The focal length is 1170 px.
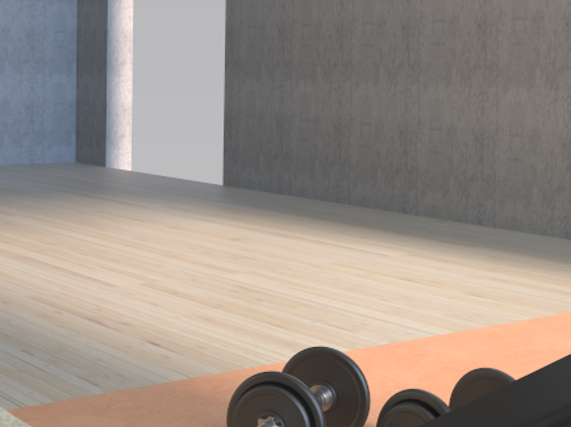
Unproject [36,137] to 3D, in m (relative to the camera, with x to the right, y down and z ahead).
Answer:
(-1.72, -0.53, 8.13)

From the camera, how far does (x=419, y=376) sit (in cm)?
258

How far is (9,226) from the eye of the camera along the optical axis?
4924 mm

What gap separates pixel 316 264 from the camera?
406cm

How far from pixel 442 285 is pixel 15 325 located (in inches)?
53.0

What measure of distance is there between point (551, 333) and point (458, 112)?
2.34m

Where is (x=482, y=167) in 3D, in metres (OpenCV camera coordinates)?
(0.87, -0.20, 5.13)

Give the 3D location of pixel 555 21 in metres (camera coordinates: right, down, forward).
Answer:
(1.12, -0.79, 4.74)

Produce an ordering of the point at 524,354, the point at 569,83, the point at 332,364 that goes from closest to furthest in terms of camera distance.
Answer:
the point at 332,364
the point at 524,354
the point at 569,83

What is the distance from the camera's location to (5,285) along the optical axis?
142 inches

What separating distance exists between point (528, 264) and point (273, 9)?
107 inches

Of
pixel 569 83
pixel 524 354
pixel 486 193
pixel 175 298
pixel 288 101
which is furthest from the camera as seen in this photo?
pixel 288 101

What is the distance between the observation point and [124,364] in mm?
2672

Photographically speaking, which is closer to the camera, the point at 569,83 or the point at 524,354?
the point at 524,354

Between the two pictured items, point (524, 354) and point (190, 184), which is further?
point (190, 184)

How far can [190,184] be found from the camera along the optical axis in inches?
269

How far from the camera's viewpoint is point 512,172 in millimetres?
4992

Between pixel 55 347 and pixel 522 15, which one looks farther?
pixel 522 15

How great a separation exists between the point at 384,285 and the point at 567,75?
5.08 feet

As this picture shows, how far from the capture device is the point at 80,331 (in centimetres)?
300

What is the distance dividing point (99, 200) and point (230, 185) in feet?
3.36

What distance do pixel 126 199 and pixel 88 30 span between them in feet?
7.97

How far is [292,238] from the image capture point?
469cm
